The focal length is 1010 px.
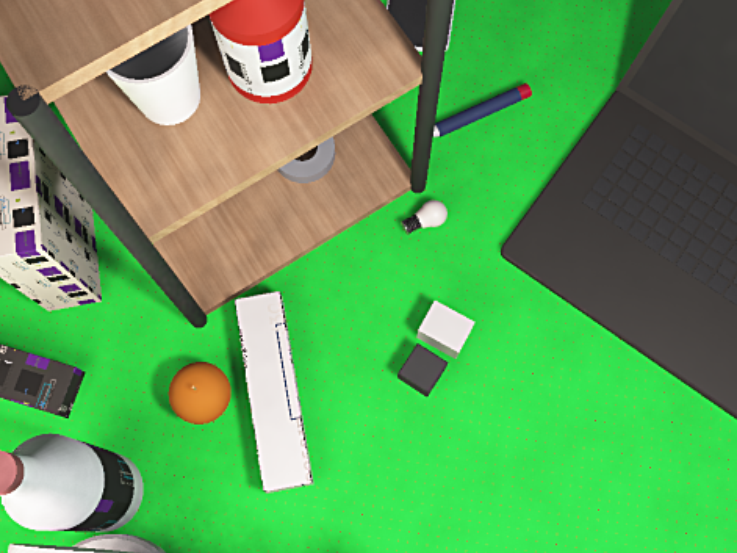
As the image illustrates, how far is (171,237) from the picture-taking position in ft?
3.454

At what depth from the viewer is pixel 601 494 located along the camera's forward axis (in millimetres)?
1001

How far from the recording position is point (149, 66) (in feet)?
2.603

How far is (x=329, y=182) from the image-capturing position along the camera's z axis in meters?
1.067

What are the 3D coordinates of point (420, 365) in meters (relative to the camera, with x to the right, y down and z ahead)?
(0.051, 0.087, 0.997)

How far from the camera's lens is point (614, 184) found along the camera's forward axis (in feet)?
3.503

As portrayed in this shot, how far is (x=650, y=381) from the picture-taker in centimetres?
102.8

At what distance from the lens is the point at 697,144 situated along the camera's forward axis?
1078mm

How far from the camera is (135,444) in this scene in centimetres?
101.5
